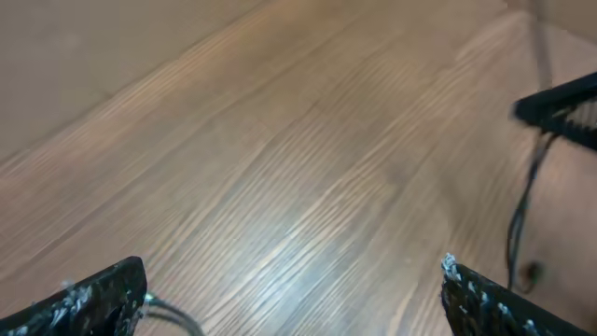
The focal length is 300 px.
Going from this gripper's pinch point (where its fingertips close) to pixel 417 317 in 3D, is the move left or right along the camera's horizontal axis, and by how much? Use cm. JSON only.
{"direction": "right", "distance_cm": 14.3}

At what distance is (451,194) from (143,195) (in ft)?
1.456

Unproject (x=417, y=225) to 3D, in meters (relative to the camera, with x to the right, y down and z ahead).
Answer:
(0.163, 0.079, 0.418)

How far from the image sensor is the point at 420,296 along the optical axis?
1.231 ft

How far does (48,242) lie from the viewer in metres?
0.392

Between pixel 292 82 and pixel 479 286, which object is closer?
pixel 479 286

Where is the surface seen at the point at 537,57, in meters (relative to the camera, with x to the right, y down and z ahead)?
(0.466, -0.217, 0.586)

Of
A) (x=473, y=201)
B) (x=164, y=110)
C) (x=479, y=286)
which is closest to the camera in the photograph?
(x=479, y=286)

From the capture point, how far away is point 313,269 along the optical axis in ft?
1.266

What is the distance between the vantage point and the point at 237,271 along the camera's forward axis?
1.255 feet

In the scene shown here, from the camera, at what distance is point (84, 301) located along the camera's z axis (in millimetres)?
68

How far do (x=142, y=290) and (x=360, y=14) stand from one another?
670 millimetres

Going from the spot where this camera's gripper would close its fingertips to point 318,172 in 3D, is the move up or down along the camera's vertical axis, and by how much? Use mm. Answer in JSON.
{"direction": "up", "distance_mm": 28}

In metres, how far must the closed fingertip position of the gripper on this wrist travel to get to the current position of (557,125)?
0.249

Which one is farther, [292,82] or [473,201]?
[292,82]

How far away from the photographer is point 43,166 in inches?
17.43

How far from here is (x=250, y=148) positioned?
0.468 m

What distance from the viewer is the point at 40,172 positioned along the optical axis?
1.439 ft

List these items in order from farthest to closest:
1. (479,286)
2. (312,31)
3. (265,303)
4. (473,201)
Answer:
(312,31) > (473,201) > (265,303) > (479,286)

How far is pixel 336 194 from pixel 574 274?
32.6 cm

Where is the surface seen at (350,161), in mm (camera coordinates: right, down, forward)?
(77, -11, 462)

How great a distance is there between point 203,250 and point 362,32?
1.644ft

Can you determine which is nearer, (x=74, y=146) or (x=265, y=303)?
(x=265, y=303)

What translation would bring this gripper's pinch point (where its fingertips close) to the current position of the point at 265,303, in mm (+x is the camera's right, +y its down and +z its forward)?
(-40, 130, 270)

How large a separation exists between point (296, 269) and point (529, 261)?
310 mm

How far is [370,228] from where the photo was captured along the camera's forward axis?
41.4cm

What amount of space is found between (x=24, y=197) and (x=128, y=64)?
24.8 centimetres
